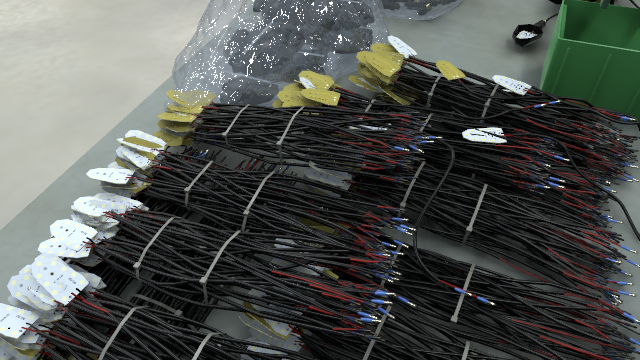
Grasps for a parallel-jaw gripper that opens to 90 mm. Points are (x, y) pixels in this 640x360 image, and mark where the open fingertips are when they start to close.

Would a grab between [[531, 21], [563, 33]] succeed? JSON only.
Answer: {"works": false, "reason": "off_balance"}

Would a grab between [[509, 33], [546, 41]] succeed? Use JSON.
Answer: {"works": true}

